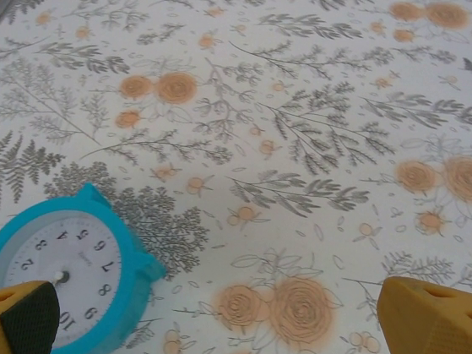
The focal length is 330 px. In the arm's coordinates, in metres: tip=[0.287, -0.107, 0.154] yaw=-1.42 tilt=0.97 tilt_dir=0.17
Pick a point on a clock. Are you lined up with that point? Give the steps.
Clock: at (62, 278)
Spot straight below the gripper: (223, 335)
Gap right in the picture ≈ -0.102 m
Gap up in the picture ≈ 0.032 m
Picture right, in the arm's axes = (cos(yaw), sin(yaw)) = (cos(-1.42), sin(-1.42)) = (0.150, -0.989)
Picture up, in the arm's axes = (-sin(yaw), cos(yaw)) = (0.989, 0.150)
Move = gap right × picture right + gap up × picture up = -0.102 × (0.150, -0.989) + 0.032 × (0.989, 0.150) = (0.016, 0.106) m
Goal = tip + move = (0.287, -0.107) + (0.016, 0.106) = (0.303, -0.001) m
Distance to move = √(0.016² + 0.106²) = 0.107 m
Lined up (within 0.02 m)? 0.107 ≥ 0.02, so no
